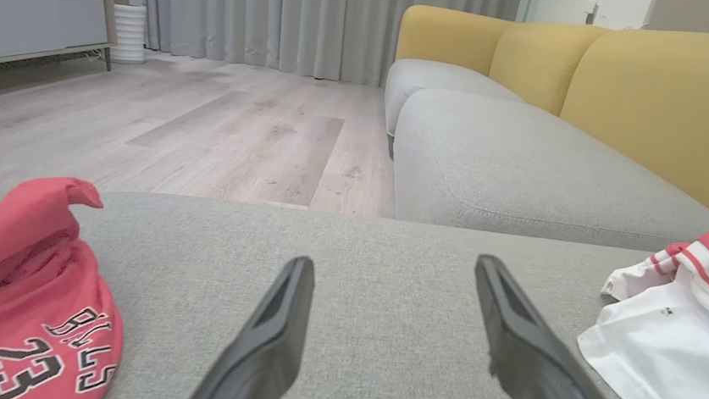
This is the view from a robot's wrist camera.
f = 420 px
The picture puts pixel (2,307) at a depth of 8.8 inches.
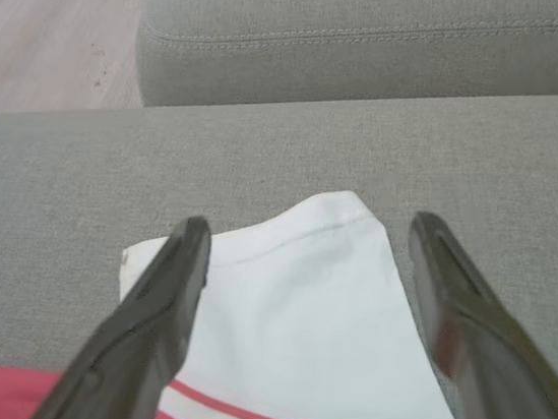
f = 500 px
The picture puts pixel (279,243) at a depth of 9.6 inches.
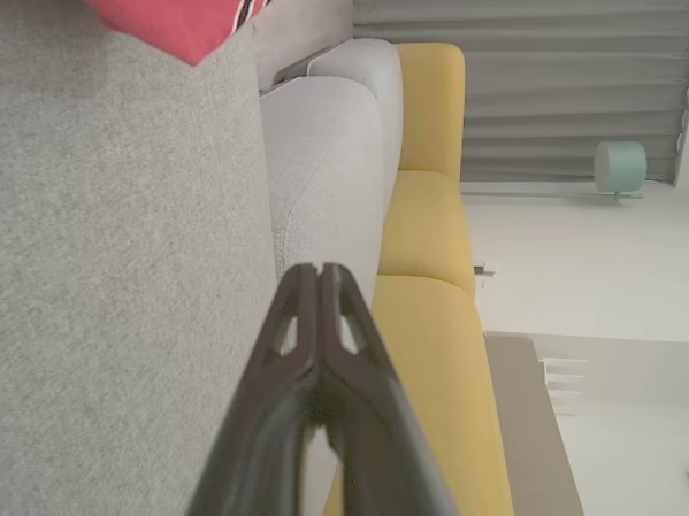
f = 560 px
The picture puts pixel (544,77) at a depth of 139.2 inches.
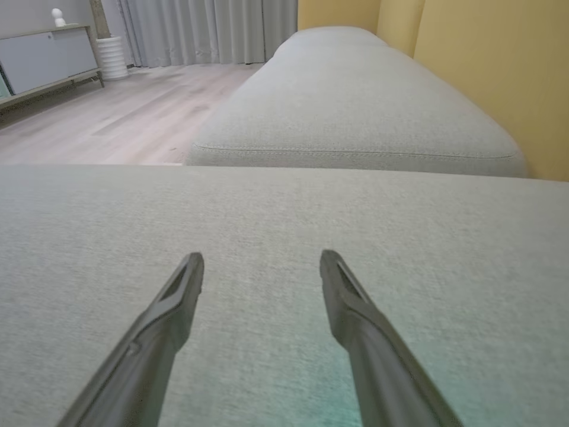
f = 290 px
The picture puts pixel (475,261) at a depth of 7.3 inches.
